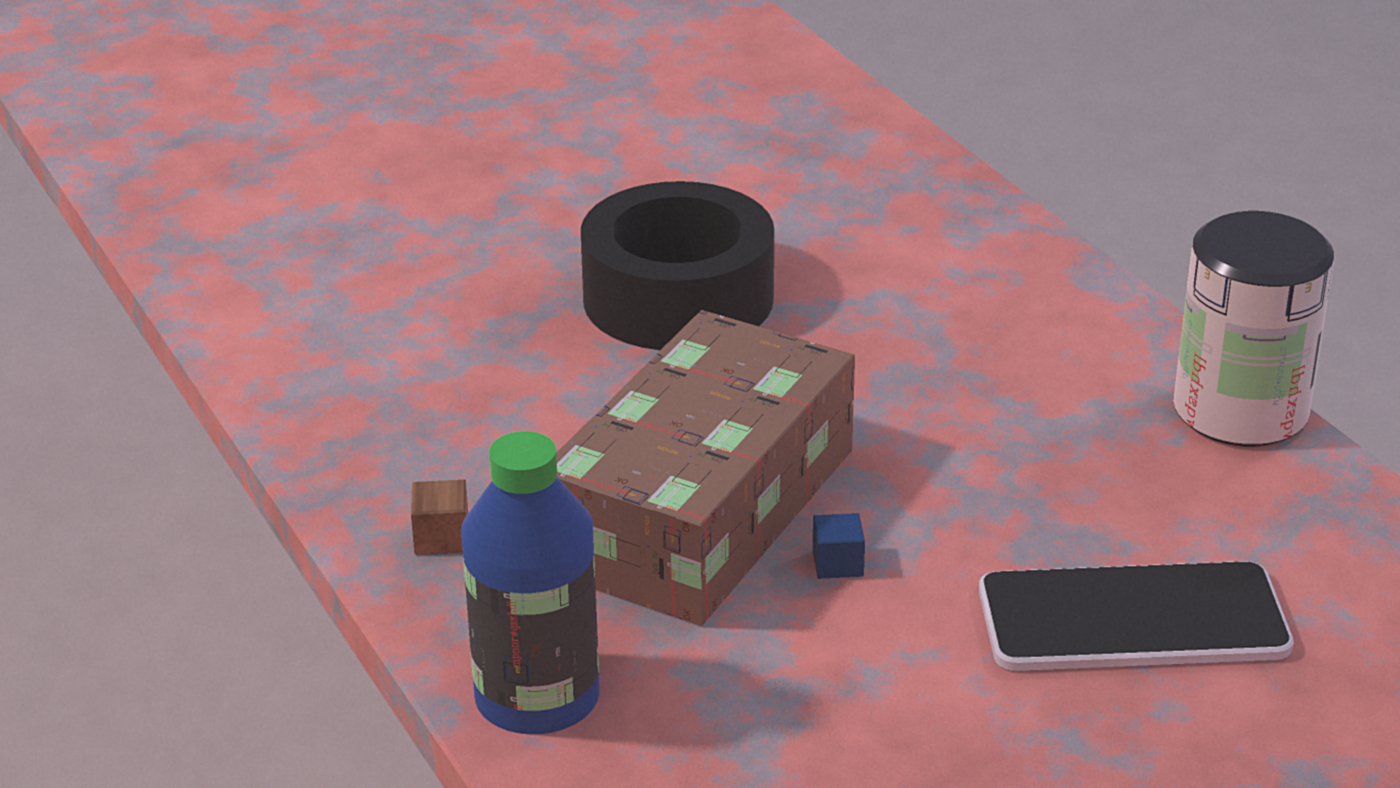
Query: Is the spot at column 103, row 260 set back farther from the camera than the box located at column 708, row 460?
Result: Yes.
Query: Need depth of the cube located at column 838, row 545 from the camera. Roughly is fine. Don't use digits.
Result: One hundred twenty-six centimetres.
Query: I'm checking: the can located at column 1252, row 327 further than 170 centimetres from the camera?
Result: No.
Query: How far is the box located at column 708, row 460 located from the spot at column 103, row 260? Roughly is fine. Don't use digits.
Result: Fifty centimetres.
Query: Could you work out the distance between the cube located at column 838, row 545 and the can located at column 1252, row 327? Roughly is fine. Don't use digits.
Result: Twenty-five centimetres.
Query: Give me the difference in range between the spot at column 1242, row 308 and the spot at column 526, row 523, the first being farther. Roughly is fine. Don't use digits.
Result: Nineteen centimetres.
